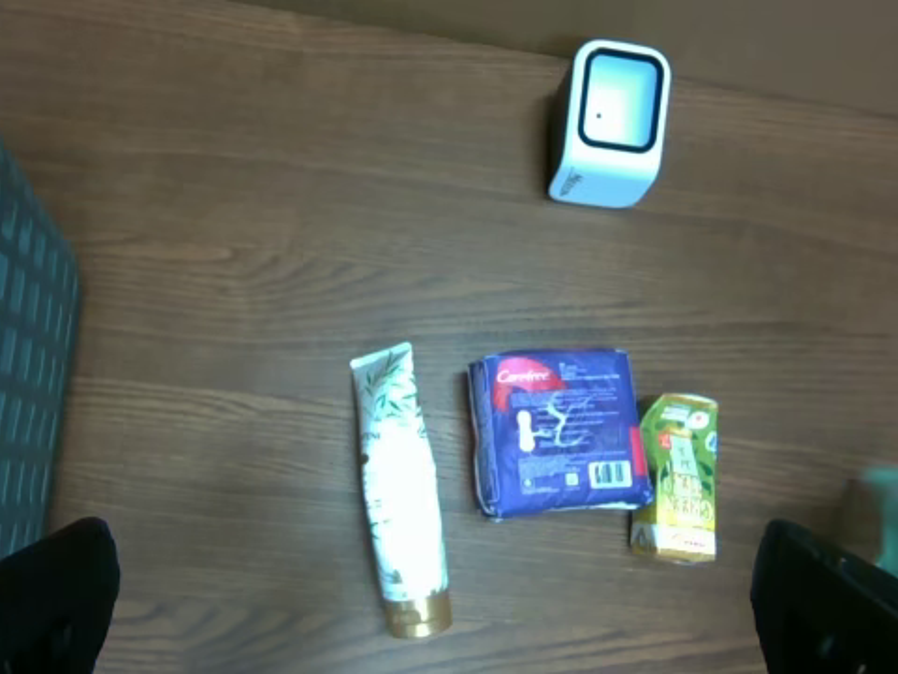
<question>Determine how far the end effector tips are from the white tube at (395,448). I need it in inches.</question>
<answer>14.1in</answer>
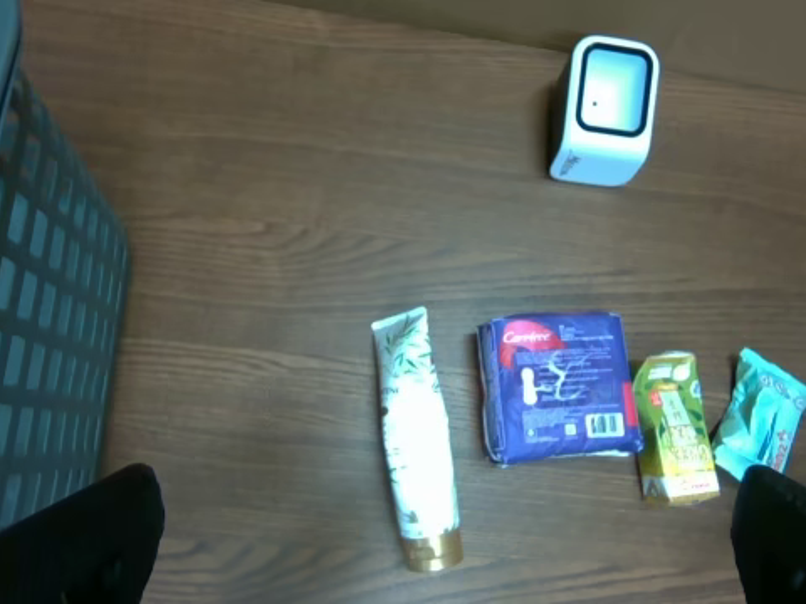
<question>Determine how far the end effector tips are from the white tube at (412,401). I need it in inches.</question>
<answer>14.1in</answer>
